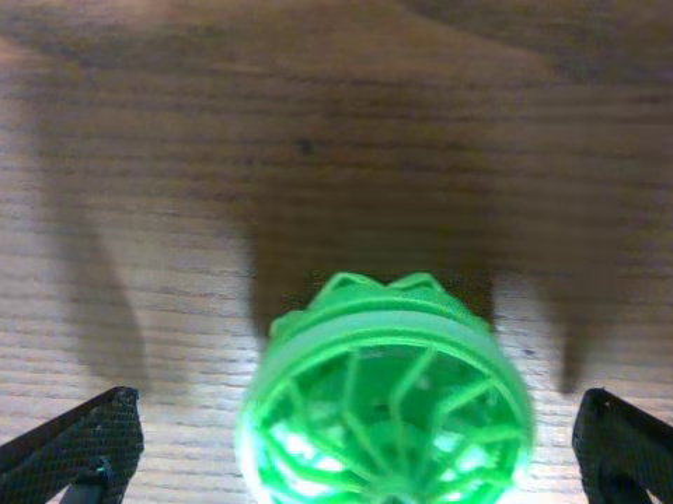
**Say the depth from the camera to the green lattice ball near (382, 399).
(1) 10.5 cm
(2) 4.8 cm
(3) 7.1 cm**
3

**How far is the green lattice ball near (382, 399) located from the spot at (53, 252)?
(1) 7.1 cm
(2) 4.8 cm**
1

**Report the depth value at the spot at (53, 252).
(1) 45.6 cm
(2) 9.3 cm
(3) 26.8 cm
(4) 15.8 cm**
2

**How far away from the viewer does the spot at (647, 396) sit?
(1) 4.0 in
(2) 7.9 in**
1

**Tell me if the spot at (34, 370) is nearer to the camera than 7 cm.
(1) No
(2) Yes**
1

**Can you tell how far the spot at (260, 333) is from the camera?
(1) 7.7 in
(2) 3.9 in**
2

